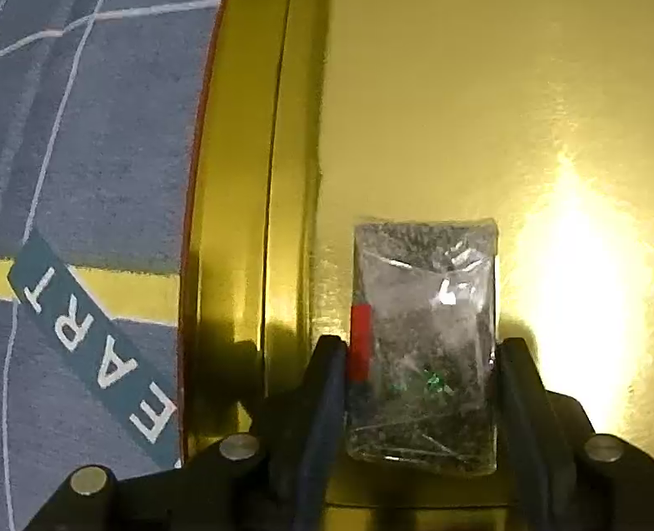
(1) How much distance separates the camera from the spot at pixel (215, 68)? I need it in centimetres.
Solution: 12.6 cm.
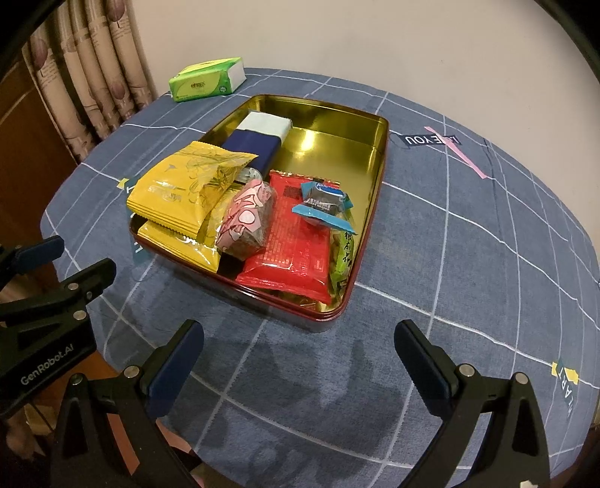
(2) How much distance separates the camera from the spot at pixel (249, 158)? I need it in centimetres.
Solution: 18.2 cm.
